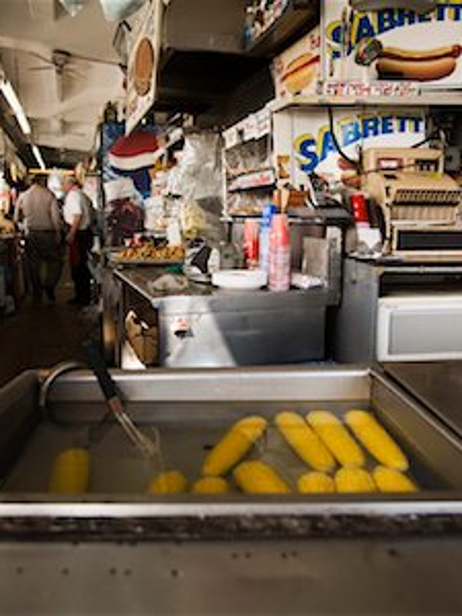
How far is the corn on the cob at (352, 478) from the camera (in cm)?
100.5
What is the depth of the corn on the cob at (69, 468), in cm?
105.4
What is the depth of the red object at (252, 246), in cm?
310.4
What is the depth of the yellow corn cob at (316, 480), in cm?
100.2
